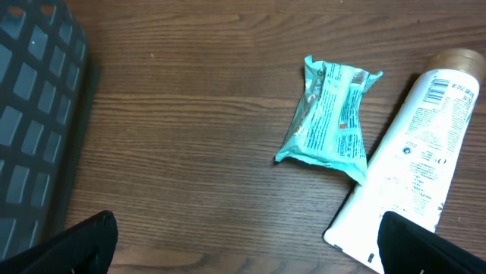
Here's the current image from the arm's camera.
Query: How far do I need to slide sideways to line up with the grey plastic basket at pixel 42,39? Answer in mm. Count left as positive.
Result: 162
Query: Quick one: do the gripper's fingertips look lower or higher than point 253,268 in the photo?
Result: Higher
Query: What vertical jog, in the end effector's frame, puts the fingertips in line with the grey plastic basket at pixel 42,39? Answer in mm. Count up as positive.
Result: 57
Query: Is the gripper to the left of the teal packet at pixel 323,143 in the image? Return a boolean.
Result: True
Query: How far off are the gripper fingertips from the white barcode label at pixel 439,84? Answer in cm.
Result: 22.6
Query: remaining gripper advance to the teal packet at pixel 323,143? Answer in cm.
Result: 12.3
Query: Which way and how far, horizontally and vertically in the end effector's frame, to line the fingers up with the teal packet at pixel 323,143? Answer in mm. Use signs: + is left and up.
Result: [-70, -28]
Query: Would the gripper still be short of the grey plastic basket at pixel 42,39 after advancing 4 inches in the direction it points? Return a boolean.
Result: True
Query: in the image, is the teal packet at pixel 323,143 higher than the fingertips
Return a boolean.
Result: True
